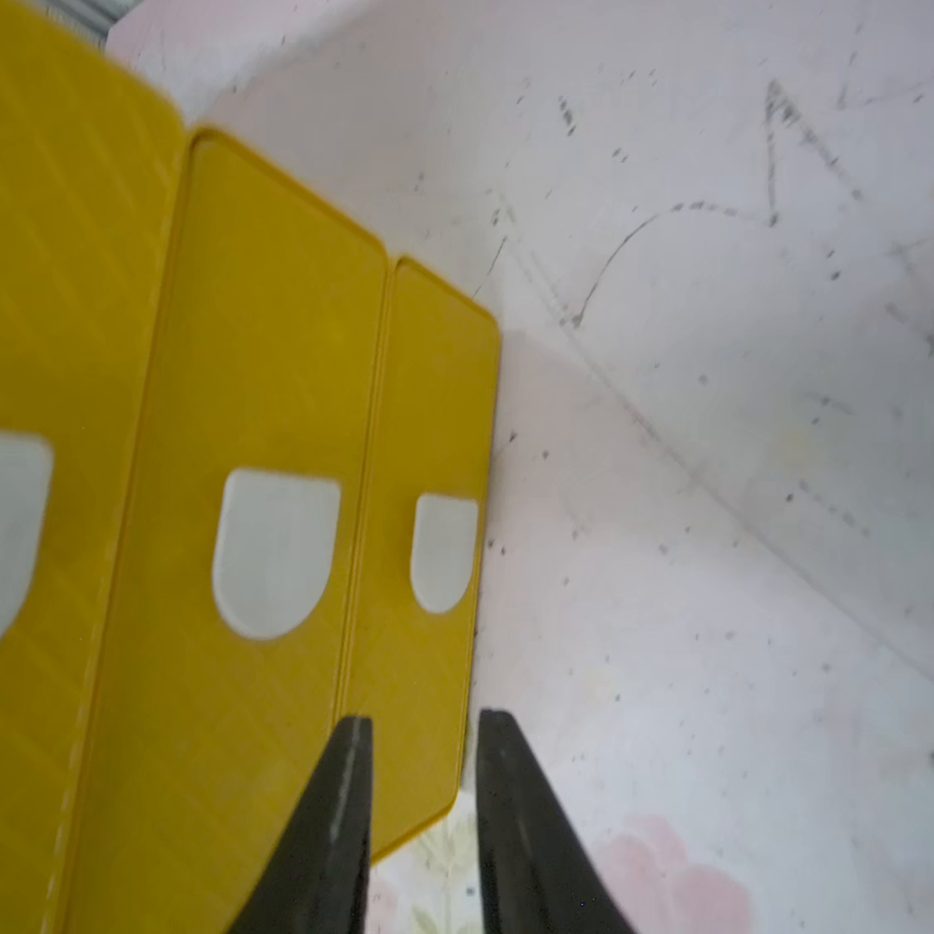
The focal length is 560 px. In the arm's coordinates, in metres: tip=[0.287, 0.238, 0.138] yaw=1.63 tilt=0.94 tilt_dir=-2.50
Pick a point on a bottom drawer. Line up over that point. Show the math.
Bottom drawer: at (435, 387)
Spot straight below the gripper: (640, 669)
Gap right in the picture ≈ -0.049 m
Gap up in the picture ≈ 0.090 m
Picture right, in the arm's axes = (cos(yaw), sin(yaw)) = (cos(1.63), sin(1.63)) = (-0.059, 0.998)
Picture up, in the arm's axes = (-sin(yaw), cos(yaw)) = (-0.998, -0.059)
Move = gap right × picture right + gap up × picture up = -0.049 × (-0.059, 0.998) + 0.090 × (-0.998, -0.059) = (-0.087, -0.054) m
Target = tip + move = (0.287, 0.238) + (-0.087, -0.054) = (0.200, 0.184) m
Length of the move = √((-0.087)² + (-0.054)²) = 0.102 m
Lined up before moving (within 0.02 m)? 0.102 ≥ 0.02, so no
